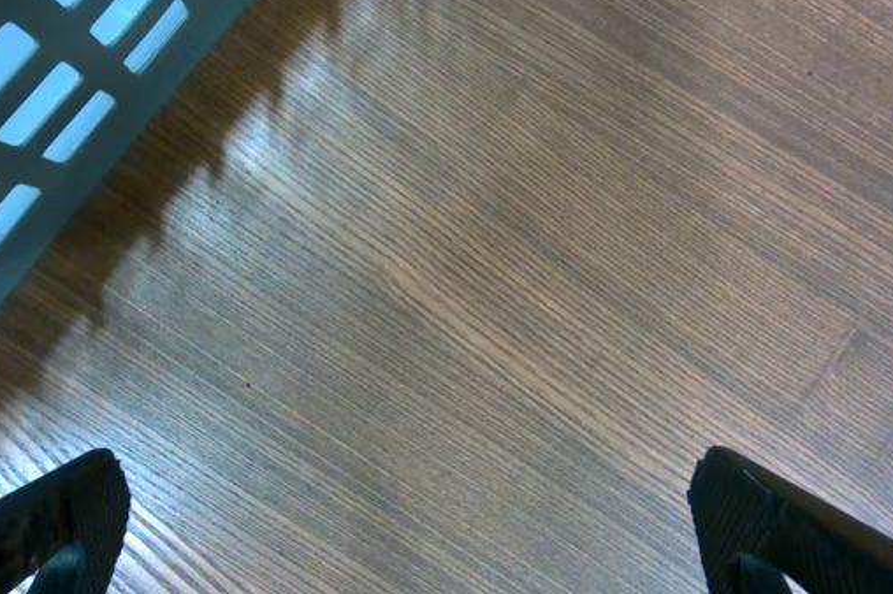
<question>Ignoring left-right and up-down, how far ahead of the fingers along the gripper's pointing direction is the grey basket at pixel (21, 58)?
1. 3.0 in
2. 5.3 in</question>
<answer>1</answer>
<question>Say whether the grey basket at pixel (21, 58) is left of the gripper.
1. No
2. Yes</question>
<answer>2</answer>
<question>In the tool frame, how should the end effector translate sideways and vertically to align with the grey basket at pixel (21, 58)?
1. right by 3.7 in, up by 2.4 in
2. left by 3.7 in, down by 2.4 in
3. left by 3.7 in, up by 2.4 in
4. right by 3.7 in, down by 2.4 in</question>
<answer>3</answer>
